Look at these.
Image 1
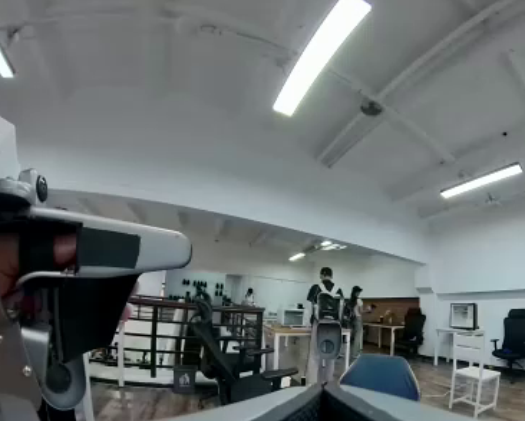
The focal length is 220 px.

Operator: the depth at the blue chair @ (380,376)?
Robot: 2.5 feet
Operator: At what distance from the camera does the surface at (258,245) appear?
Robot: 17.1 feet
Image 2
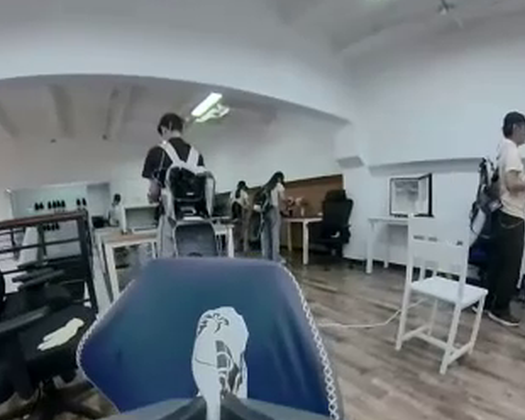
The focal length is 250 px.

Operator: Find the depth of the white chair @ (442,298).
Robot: 3.9 feet
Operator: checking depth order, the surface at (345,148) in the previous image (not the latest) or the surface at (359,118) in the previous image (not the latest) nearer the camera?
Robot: the surface at (359,118) in the previous image (not the latest)
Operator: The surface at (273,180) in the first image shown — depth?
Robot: 10.0 feet
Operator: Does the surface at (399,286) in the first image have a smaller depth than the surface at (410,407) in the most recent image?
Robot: nope
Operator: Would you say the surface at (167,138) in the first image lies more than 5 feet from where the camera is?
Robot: yep
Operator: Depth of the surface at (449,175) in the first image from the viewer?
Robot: 8.6 feet
